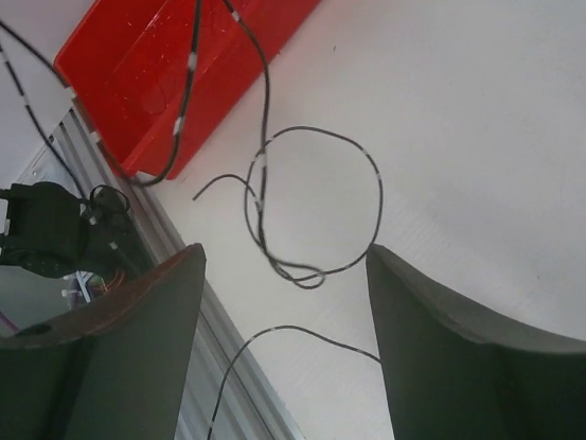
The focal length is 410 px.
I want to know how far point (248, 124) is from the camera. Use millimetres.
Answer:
Somewhere near 470 mm.
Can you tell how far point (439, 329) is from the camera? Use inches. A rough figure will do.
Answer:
It's roughly 3 in from the lens.
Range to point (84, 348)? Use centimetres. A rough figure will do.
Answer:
It's roughly 7 cm from the lens.
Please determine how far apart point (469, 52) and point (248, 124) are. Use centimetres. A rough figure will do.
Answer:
Straight line: 24 cm.
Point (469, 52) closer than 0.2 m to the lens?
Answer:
no
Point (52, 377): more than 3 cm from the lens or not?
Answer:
yes
